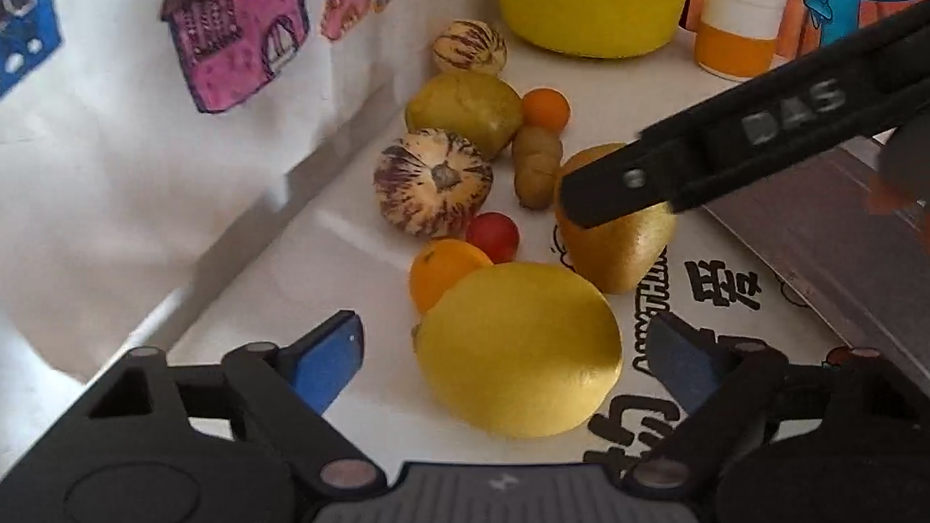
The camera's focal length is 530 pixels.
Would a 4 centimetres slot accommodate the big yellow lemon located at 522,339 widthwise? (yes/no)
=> No.
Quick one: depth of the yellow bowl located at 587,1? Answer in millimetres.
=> The depth is 406 millimetres.
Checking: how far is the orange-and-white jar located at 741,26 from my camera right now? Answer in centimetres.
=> About 43.1 centimetres.
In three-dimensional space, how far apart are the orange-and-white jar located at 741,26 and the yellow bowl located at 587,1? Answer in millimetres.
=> About 149 millimetres apart.
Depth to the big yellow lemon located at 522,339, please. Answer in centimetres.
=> The camera is 14.4 centimetres from the big yellow lemon located at 522,339.
